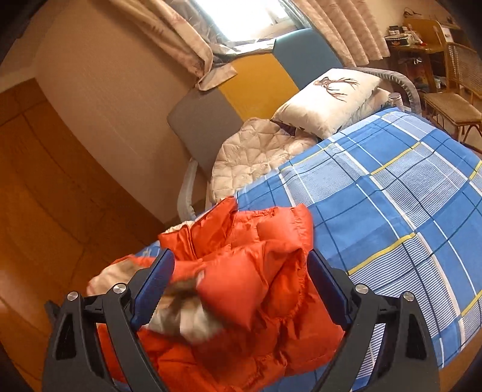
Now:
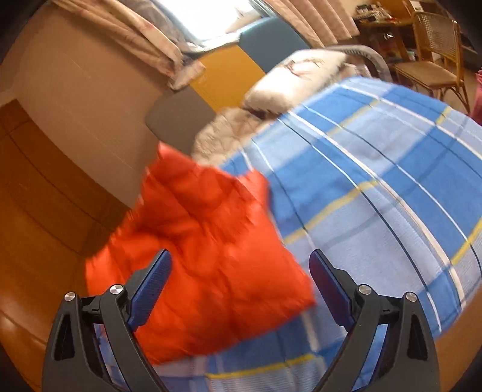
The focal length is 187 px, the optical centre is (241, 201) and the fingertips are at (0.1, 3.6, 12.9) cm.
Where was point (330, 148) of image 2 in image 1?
[373, 189]
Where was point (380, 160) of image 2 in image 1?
[418, 211]
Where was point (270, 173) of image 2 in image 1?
[311, 205]
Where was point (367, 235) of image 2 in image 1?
[401, 284]
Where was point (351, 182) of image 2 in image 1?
[394, 233]
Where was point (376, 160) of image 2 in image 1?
[415, 210]
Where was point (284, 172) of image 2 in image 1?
[326, 206]
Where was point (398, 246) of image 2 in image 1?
[425, 298]
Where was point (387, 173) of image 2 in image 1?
[423, 226]
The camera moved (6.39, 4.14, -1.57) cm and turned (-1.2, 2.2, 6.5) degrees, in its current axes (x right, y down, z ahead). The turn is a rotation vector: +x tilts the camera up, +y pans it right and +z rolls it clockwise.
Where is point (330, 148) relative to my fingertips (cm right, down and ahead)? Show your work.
Match in image 1: (373, 189)
Lens distortion: too large to triangulate
Depth ~ 30.0 cm
Right of the camera ~ 16.1 cm
Down from the camera ~ -9.5 cm
From the fingertips = (right, down, depth) - fingertips = (16.1, -9.5, 30.0) - (0.1, 3.6, 12.9) = (16.0, -13.1, 17.1) cm
Between the fingers? no
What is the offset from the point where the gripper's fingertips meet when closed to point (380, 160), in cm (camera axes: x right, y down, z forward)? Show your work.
Match in image 1: (418, 211)
Lens distortion: too large to triangulate
Depth ~ 21.6 cm
Right of the camera ~ 20.7 cm
Down from the camera ~ -6.0 cm
From the fingertips = (right, down, depth) - fingertips = (20.7, -6.0, 21.6) - (0.1, 3.6, 12.9) = (20.6, -9.6, 8.7) cm
Between the fingers? no
